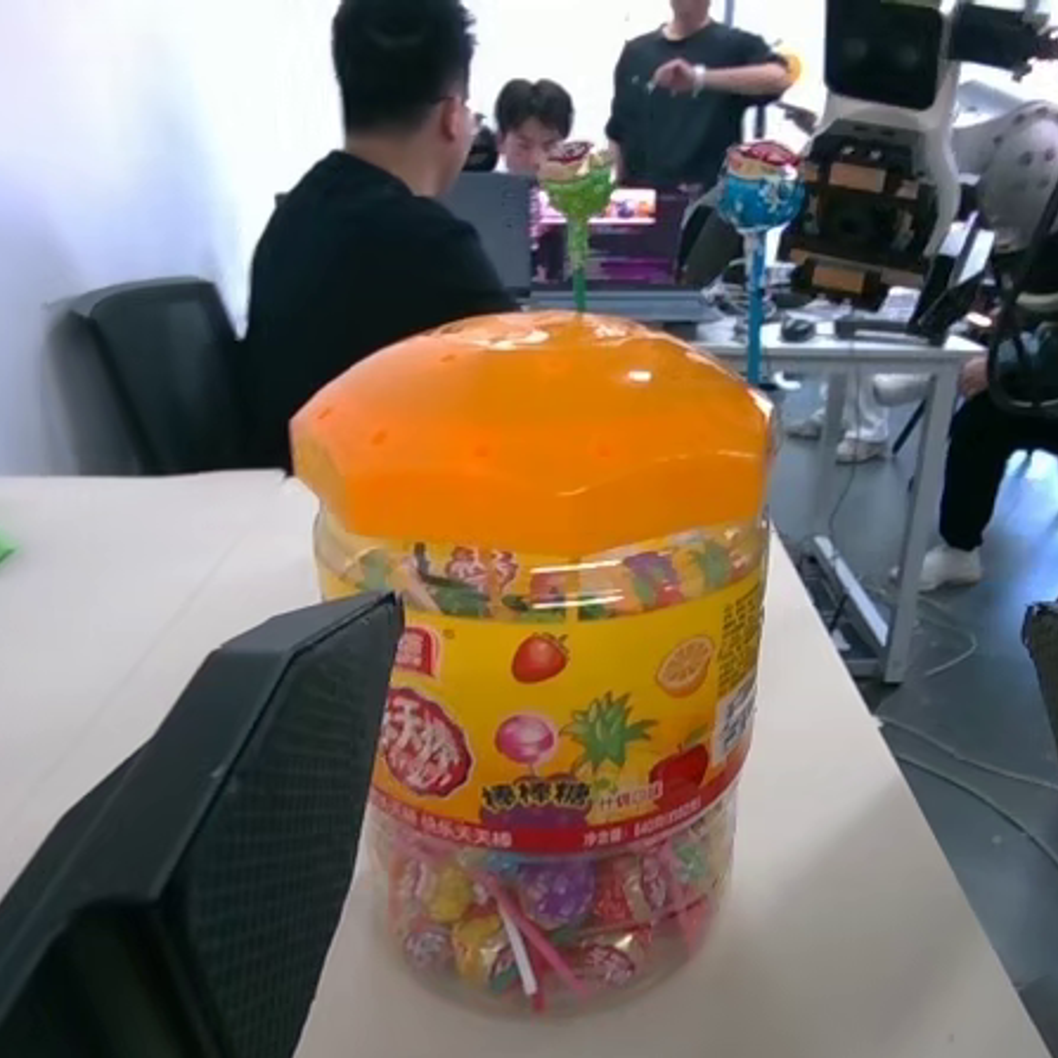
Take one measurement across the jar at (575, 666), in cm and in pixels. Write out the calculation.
Actual size ~ 21.1 cm
Edges: (509, 315), (637, 987)
Apparent size = sqrt((637 - 509)**2 + (987 - 315)**2) = 684 px
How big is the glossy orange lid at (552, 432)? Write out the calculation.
Actual size ~ 12.5 cm
Edges: (303, 408), (767, 453)
Apparent size = sqrt((767 - 303)**2 + (453 - 408)**2) = 466 px
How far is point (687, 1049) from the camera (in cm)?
29.2
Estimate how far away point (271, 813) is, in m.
0.068
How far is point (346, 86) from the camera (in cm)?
108.9
